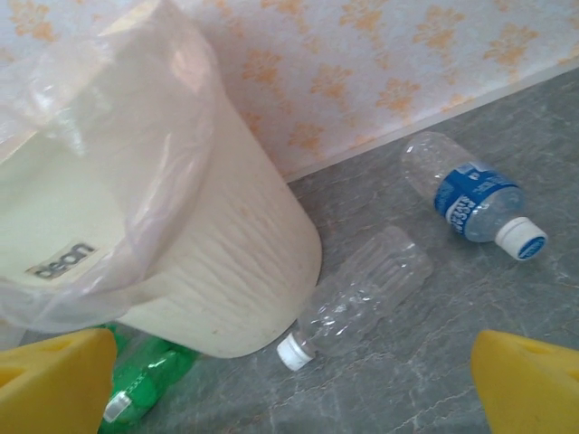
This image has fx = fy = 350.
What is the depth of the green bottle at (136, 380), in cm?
40.9
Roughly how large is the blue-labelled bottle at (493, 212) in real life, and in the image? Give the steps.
True size ~ 16.1 cm
Edge pixels: (403, 151), (543, 246)
Apparent size = sqrt((543 - 403)**2 + (246 - 151)**2) = 169 px
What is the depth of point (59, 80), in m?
0.172
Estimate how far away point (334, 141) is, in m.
0.547
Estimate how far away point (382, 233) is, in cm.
32.8
